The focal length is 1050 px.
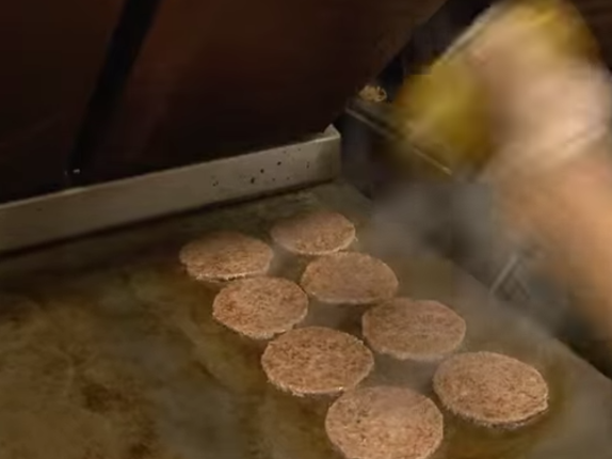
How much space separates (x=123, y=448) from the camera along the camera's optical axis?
1.24 meters

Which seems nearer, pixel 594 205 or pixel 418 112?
pixel 594 205

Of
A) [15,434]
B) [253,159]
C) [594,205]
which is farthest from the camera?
[253,159]

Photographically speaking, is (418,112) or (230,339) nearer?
(230,339)

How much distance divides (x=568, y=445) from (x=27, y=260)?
2.81ft

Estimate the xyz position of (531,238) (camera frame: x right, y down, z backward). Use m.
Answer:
(0.36, 0.01, -1.69)

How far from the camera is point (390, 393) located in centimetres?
137

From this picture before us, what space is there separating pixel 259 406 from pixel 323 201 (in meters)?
0.61

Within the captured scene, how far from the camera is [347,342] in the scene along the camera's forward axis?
4.78ft

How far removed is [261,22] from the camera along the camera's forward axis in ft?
4.75

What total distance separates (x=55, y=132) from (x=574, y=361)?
31.5 inches

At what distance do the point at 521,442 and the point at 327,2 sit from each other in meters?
0.65

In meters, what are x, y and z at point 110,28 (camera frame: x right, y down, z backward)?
(-0.24, -0.25, -1.31)

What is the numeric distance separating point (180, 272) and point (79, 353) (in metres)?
0.26

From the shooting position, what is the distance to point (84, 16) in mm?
1258

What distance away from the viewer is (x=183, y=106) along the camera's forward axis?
5.26 feet

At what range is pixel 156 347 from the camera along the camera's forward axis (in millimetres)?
1436

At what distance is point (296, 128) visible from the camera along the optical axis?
6.10 feet

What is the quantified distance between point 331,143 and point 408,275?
37 centimetres

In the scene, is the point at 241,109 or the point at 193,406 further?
the point at 241,109

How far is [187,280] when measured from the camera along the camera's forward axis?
1.60 meters

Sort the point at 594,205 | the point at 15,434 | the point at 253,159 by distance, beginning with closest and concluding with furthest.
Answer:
the point at 15,434 → the point at 594,205 → the point at 253,159

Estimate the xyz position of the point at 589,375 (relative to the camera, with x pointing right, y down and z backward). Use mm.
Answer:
(383, 197, -1422)
